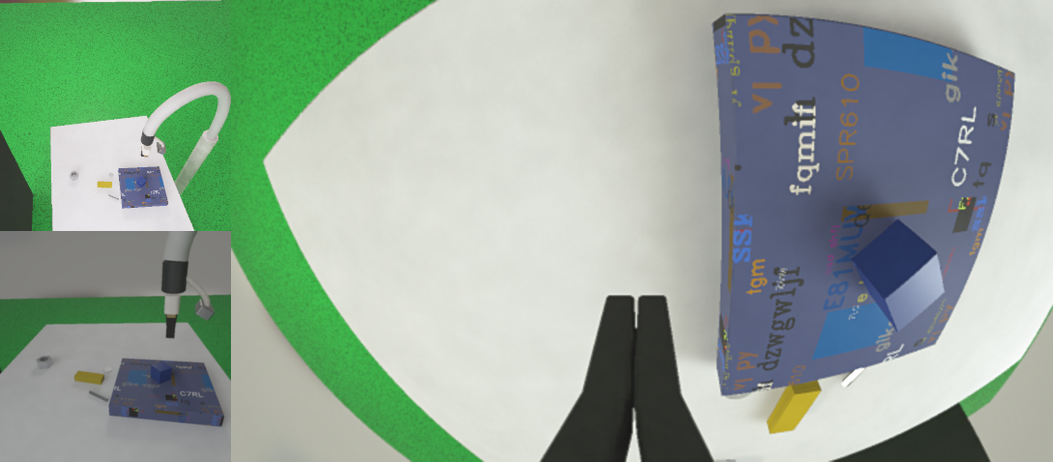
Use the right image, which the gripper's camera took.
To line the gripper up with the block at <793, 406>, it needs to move one hundred twenty-five millimetres right.
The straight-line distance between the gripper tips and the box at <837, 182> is one hundred millimetres.
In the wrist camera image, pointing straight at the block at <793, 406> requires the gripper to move down.
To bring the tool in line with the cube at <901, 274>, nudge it right.
